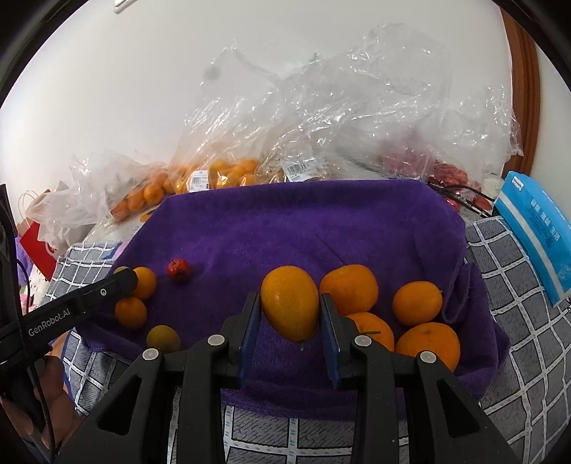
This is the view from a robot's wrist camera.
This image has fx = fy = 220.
red fruit visible - Yes.
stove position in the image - Not in this picture.
